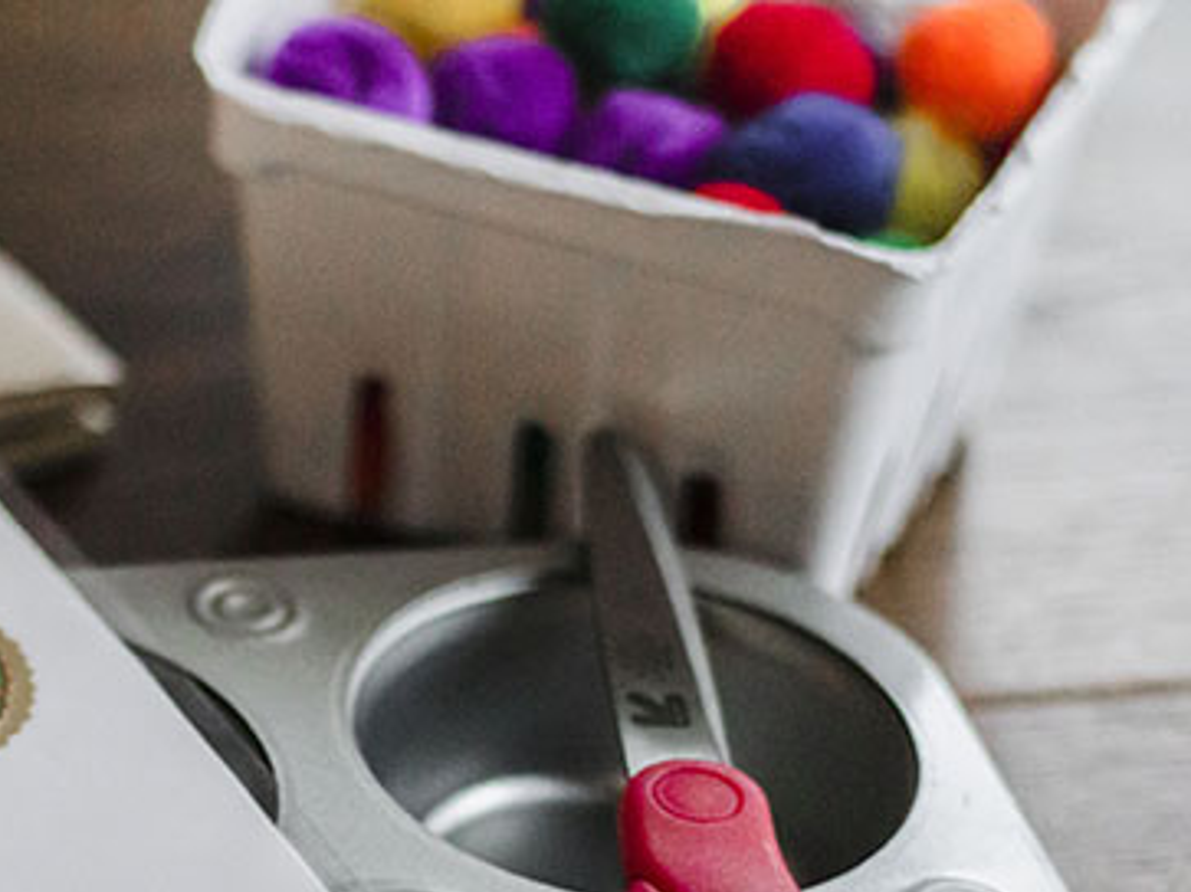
Input: Please estimate the real-world length of the pom pom at (818, 162), taking its longest visible dimension.
A) 25 millimeters
B) 50 millimeters
Output: A)
Input: How far is the pom pom at (818, 162) from me, looking through this camera?
A) 311 millimeters
B) 575 millimeters
Output: B)
